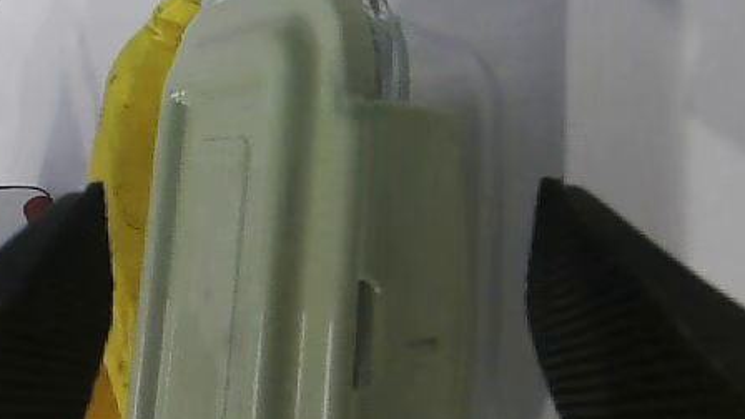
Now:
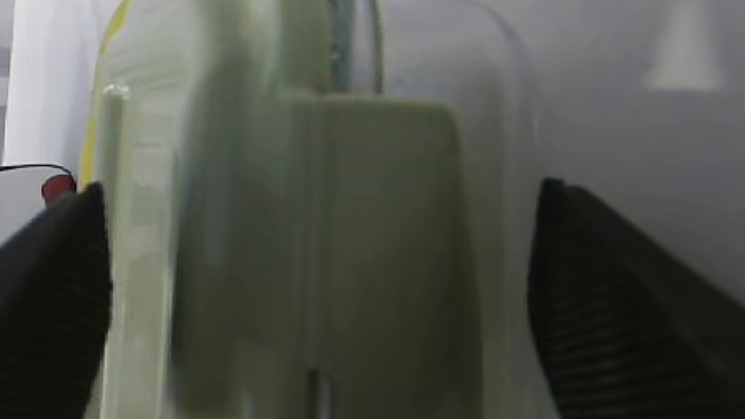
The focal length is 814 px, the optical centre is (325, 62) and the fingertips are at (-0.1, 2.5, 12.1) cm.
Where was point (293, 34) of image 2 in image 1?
[352, 58]
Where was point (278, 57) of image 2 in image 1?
[341, 73]
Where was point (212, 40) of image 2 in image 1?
[284, 61]
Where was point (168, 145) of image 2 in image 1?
[237, 137]
